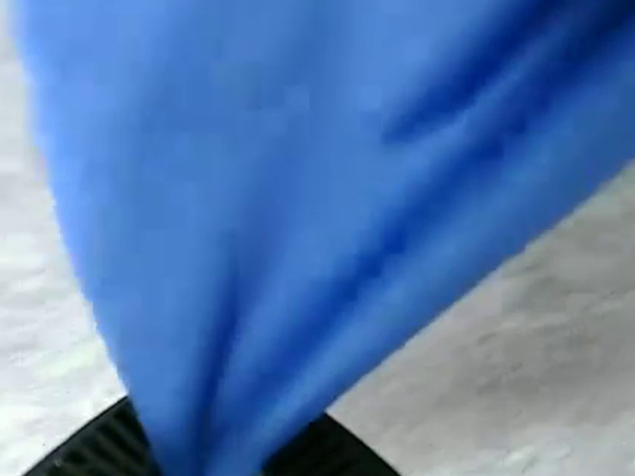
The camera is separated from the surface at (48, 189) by 13.5 cm.
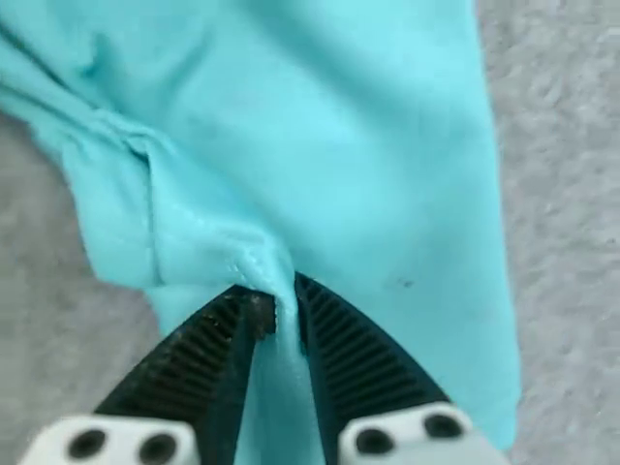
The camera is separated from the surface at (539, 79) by 14.2 cm.
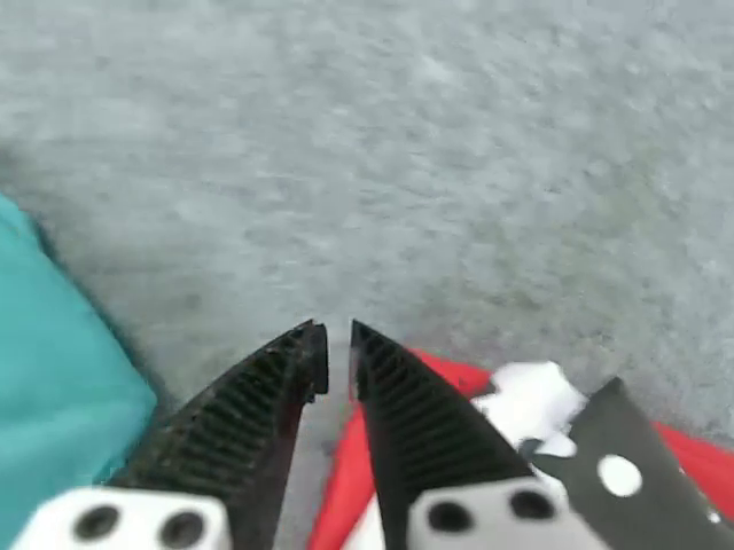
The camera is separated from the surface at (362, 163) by 18.0 cm.
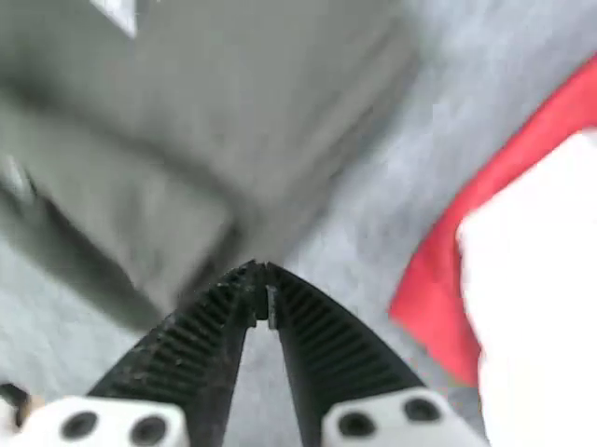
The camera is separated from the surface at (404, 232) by 18.9 cm.
